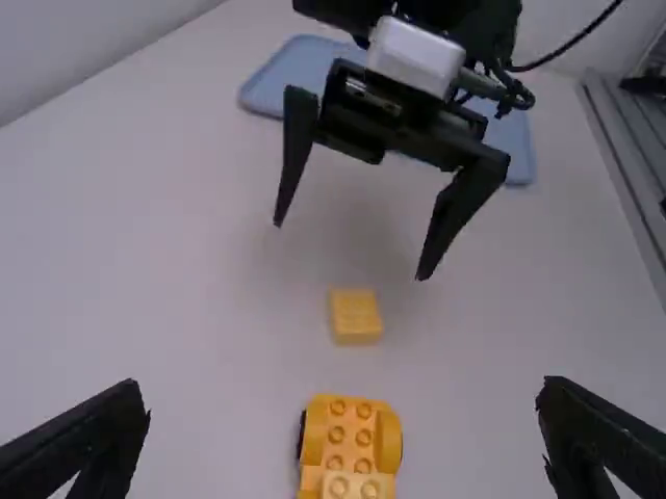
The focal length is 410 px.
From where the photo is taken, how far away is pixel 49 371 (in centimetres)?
25.1

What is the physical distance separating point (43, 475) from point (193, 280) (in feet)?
0.863

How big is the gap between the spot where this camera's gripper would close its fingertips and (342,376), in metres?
0.195

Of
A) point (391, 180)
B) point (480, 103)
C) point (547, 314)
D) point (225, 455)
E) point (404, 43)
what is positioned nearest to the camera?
point (404, 43)

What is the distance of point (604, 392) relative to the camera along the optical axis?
312 millimetres

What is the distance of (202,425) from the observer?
24.5 centimetres

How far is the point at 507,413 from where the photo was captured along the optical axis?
28.6 centimetres

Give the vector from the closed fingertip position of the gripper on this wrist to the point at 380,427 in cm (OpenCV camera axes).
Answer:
(2.2, 6.6, 13.8)

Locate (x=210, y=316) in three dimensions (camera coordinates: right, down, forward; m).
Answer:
(-0.096, 0.046, 0.297)

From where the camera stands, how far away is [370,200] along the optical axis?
42.5cm

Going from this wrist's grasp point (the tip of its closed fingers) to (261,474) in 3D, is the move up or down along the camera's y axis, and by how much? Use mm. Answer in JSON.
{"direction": "down", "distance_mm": 93}

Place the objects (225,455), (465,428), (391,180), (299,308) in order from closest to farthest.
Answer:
(225,455) → (465,428) → (299,308) → (391,180)

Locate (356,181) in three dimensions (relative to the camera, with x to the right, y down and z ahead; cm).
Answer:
(1.6, -7.8, 44.2)

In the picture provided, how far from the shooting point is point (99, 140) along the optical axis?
416 millimetres

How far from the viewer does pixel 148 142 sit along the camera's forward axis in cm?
42.7

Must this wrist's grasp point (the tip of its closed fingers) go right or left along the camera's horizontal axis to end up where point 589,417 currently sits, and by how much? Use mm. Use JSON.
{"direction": "right", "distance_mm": 46}

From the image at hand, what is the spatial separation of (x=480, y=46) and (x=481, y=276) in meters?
0.226

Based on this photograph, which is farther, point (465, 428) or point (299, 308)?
point (299, 308)

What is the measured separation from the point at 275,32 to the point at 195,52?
0.555 ft

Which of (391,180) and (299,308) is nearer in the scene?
(299,308)

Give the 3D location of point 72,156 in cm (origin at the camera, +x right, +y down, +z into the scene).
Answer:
(-26.3, -9.5, 39.2)

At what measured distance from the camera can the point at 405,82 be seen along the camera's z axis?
18.9 cm

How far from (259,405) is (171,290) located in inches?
4.48

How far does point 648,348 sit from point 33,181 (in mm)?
565

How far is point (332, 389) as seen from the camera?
0.905 feet

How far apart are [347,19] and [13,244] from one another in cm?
30.2

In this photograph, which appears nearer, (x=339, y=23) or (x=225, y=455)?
(x=225, y=455)
